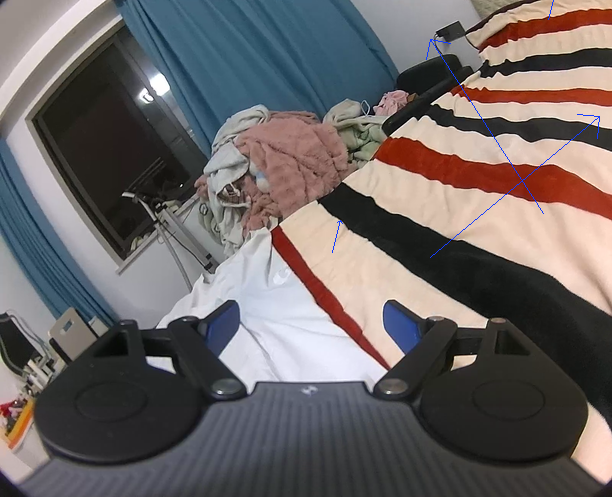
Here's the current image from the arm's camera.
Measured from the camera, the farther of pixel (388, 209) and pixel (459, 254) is pixel (388, 209).
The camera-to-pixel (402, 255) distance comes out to 42.8 cm.
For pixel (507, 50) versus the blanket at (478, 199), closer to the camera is the blanket at (478, 199).
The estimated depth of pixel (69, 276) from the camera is 146.0 cm.
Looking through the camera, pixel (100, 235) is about 161.2 cm away.
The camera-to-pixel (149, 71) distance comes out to 150.0 cm.
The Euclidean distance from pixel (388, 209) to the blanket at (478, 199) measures 19.5 cm.
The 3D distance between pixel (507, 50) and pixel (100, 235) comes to 250.0 cm.
